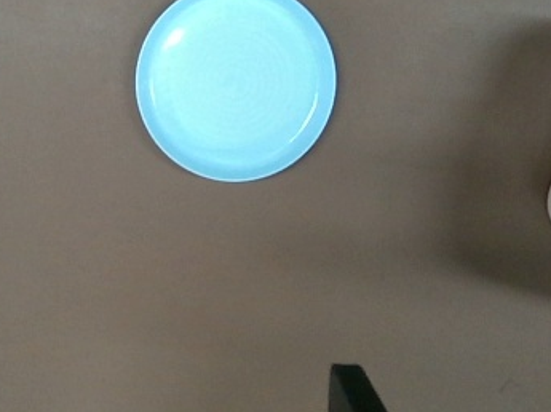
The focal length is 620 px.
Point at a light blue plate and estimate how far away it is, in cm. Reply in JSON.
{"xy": [235, 82], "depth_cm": 59.1}
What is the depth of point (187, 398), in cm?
65.1
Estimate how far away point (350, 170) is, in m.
0.60
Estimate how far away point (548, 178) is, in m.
0.59
